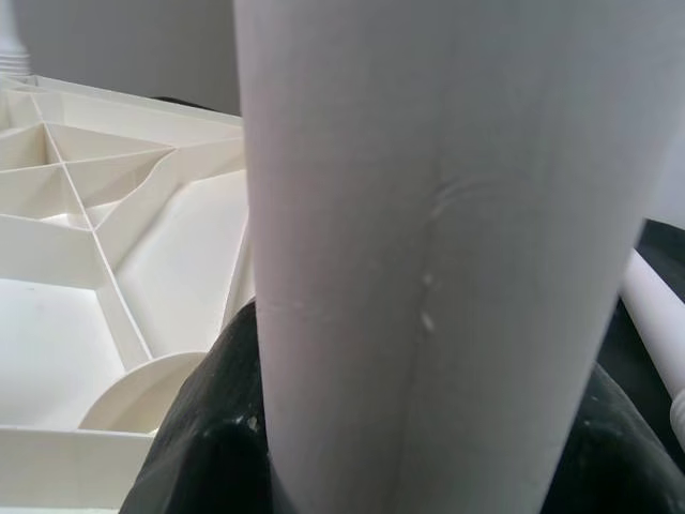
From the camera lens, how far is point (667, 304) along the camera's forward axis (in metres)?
0.328

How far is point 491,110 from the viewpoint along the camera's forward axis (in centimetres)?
4.2

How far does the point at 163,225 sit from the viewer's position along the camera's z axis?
0.958 feet

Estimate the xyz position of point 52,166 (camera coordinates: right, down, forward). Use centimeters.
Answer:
(-19.7, -5.8, 29.5)

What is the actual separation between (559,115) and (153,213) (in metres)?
0.302

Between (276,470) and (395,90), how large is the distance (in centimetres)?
5.1

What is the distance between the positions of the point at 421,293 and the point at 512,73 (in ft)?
0.080

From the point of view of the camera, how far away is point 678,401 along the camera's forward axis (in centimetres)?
24.4

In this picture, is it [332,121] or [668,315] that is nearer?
[332,121]

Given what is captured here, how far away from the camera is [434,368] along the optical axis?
53 mm

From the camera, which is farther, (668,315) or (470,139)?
(668,315)

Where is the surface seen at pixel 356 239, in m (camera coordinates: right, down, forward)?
(0.002, -0.001, 0.049)

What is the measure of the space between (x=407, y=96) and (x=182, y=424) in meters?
0.050

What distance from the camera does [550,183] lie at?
4.5 cm

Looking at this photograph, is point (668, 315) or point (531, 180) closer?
point (531, 180)

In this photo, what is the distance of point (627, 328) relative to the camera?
1.080 ft

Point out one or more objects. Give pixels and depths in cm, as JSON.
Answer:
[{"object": "held leg", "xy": [429, 215], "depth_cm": 4.6}]

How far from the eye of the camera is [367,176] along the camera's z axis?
0.046 meters
